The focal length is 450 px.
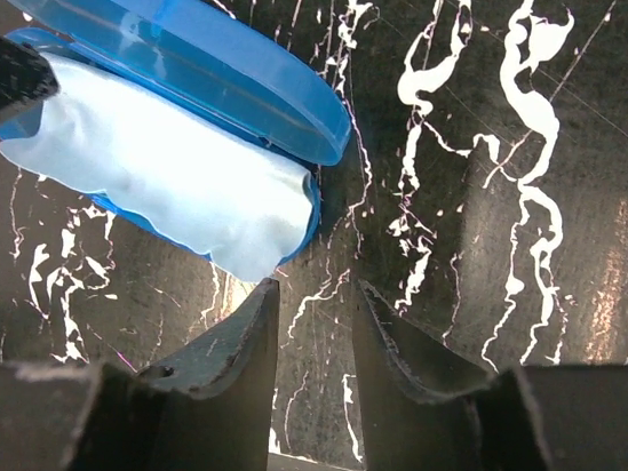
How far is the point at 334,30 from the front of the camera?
187 millimetres

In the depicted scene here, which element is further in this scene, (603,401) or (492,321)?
(492,321)

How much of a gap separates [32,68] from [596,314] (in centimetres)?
23.2

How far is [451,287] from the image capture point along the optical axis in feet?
0.627

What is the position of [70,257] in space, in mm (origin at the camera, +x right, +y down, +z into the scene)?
(-124, 11, 229)

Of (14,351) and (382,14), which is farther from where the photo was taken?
(14,351)

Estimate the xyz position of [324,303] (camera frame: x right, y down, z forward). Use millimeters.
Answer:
(5, 31, 204)

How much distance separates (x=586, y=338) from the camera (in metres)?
0.182

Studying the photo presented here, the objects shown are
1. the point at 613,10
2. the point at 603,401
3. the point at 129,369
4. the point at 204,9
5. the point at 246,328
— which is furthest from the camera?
the point at 129,369

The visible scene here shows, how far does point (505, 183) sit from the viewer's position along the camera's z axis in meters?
0.181

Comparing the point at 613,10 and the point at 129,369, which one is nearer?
the point at 613,10

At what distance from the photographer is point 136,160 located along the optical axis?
7.83 inches

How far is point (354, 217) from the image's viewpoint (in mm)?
196

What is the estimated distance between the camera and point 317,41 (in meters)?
0.189

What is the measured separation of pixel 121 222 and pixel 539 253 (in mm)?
191

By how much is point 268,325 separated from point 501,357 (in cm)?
12.3

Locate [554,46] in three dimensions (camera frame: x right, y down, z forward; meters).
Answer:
(0.093, -0.073, 0.171)

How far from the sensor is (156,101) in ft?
0.623

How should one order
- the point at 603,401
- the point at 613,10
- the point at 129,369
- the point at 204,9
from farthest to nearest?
the point at 129,369
the point at 613,10
the point at 204,9
the point at 603,401

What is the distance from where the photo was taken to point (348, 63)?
0.615ft

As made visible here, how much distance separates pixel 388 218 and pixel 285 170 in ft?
0.166

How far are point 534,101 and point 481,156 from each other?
0.029 meters

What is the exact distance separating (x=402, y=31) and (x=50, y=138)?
0.533 feet
